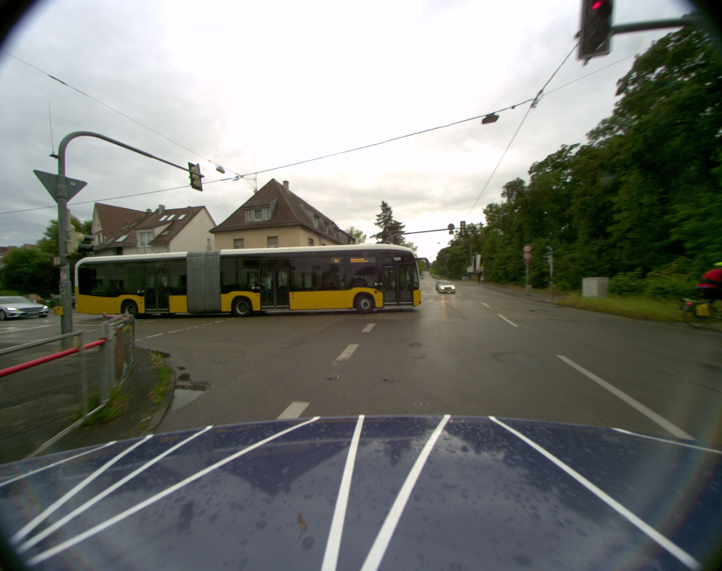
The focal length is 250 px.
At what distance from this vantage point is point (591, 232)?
2380 centimetres

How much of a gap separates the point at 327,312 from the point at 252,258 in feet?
15.9

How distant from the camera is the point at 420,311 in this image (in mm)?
12193

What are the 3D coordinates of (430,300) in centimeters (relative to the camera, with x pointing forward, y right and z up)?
(1854, 495, -90)

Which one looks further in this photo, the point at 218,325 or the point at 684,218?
the point at 684,218

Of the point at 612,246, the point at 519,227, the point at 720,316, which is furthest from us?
the point at 519,227

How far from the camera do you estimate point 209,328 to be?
1023 cm

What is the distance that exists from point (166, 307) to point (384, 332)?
11.4 metres

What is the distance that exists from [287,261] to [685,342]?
12887 millimetres

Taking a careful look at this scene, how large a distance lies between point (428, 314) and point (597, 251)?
68.0 feet

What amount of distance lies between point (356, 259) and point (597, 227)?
24972 millimetres

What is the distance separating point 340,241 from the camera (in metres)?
37.6

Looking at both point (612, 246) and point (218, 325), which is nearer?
point (218, 325)

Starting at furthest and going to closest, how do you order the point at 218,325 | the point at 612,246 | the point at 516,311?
the point at 612,246, the point at 516,311, the point at 218,325

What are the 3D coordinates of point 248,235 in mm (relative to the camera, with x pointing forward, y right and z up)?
(26364, -11880, 5476)

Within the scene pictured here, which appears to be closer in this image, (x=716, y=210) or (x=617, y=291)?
(x=617, y=291)

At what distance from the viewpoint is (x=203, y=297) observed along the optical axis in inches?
482

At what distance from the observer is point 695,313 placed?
6.74 metres

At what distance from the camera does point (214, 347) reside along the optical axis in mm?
7061

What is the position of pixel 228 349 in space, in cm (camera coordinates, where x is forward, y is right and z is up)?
(668, -354, -161)

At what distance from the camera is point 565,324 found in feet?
26.7

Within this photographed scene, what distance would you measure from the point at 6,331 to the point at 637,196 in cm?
3526

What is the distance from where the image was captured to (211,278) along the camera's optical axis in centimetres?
1224
